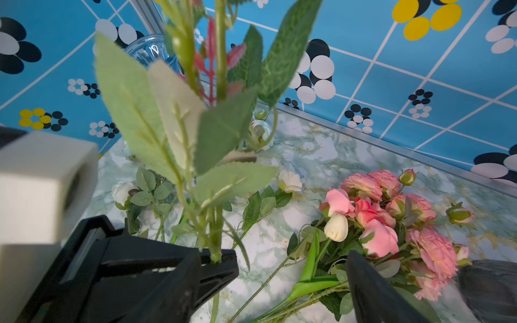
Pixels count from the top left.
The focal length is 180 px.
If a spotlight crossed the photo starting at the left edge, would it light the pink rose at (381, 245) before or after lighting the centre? after
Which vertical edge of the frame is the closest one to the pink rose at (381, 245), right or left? right
